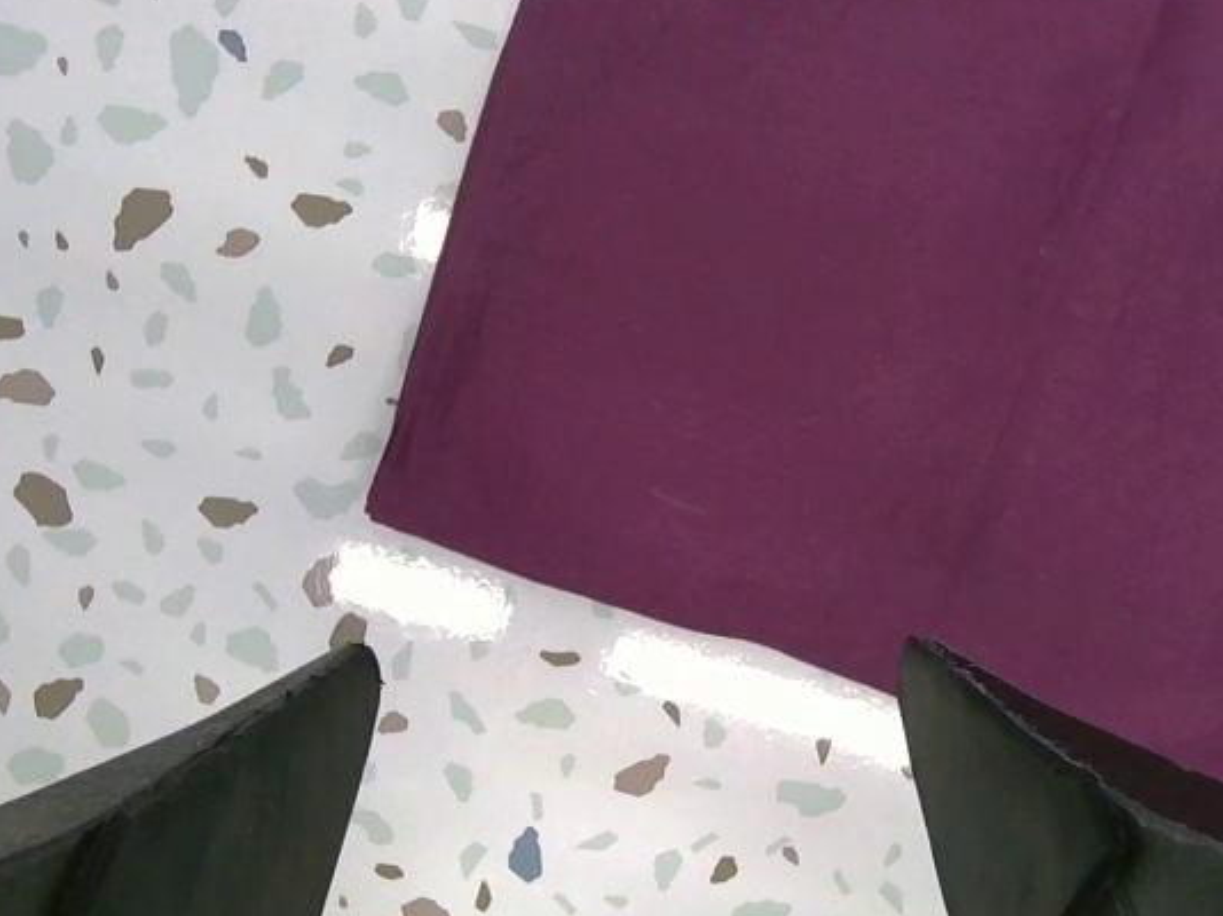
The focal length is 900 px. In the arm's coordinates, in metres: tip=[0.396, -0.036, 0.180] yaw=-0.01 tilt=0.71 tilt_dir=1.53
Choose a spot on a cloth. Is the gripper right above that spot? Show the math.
Cloth: at (949, 291)
Where the gripper would land: (645, 514)
Gap right in the picture ≈ 0.102 m
Gap up in the picture ≈ 0.075 m
Picture right, in the arm's axes = (cos(yaw), sin(yaw)) = (cos(-0.01), sin(-0.01)) = (1.000, -0.010)
Picture up, in the arm's axes = (-sin(yaw), cos(yaw)) = (0.010, 1.000)
Move = gap right · picture right + gap up · picture up = 0.102 · (1.000, -0.010) + 0.075 · (0.010, 1.000) = (0.103, 0.074) m
Goal = tip + move = (0.396, -0.036) + (0.103, 0.074) = (0.499, 0.038) m
Distance to move = √(0.103² + 0.074²) = 0.127 m
Lined up (within 0.02 m)? 0.127 ≥ 0.02, so no
